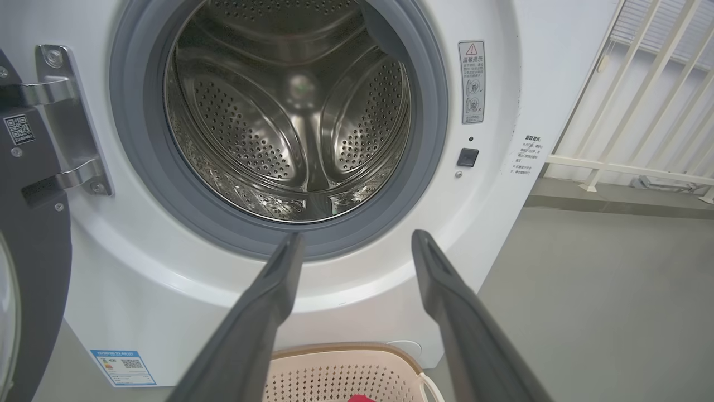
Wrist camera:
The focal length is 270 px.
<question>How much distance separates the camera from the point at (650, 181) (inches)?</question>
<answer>54.9 in.</answer>
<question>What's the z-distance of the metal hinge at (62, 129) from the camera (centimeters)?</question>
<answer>21.8 cm from the camera.</answer>
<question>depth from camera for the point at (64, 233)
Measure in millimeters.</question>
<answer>Estimated at 232 mm.</answer>
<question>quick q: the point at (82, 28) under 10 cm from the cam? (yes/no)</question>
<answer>no</answer>
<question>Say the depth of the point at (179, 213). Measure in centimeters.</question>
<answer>About 29.3 cm from the camera.</answer>
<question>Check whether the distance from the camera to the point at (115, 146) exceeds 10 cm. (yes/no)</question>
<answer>yes</answer>
